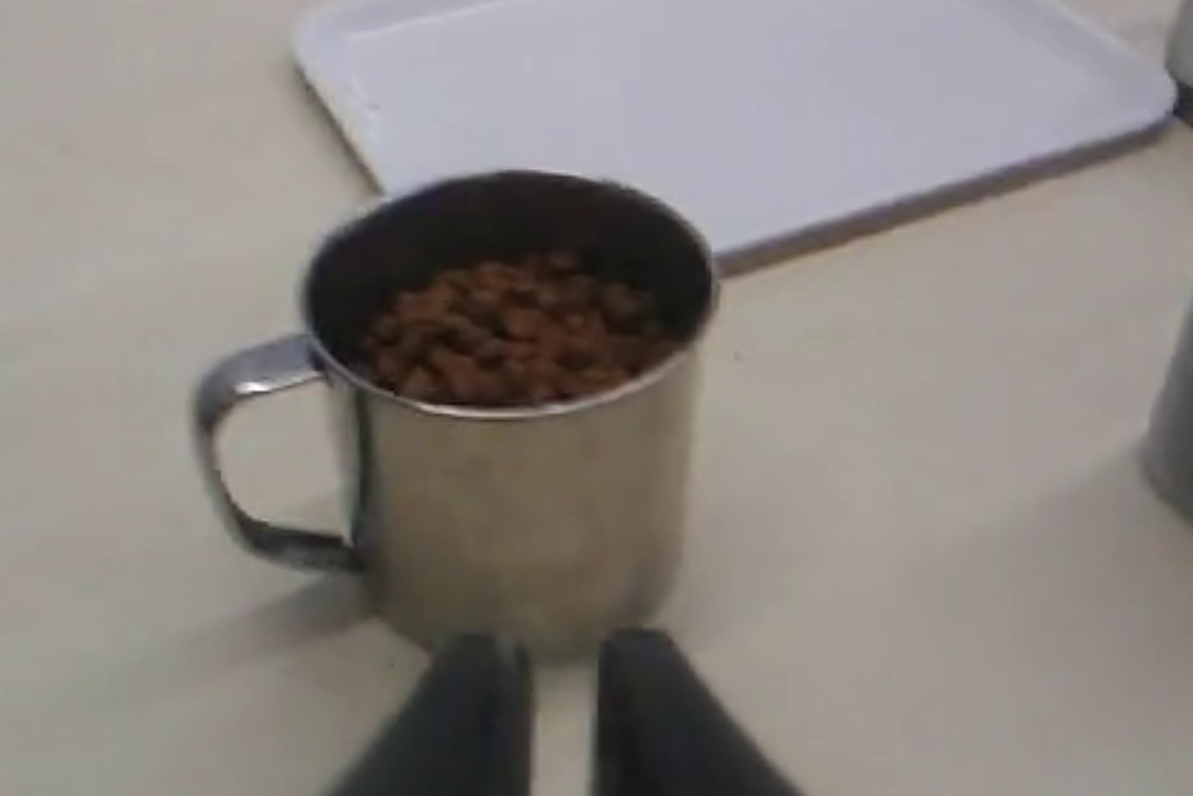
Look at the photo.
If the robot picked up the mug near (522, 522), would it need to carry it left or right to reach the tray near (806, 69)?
right
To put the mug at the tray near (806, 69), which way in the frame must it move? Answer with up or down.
up
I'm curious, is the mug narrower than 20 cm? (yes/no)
Yes.
